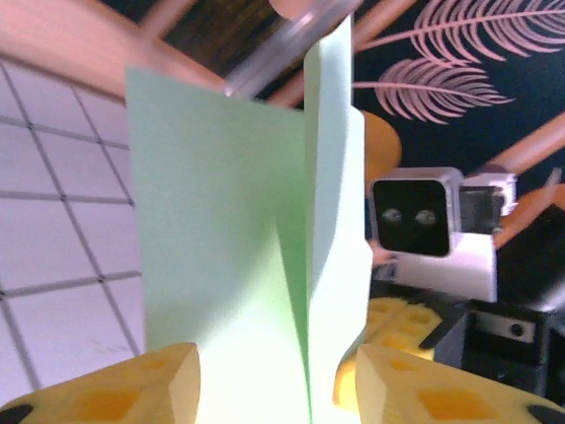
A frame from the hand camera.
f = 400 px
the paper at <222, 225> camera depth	12.0 cm
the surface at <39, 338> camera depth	30.8 cm
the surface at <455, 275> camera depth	21.4 cm
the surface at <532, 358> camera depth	18.5 cm
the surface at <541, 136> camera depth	64.2 cm
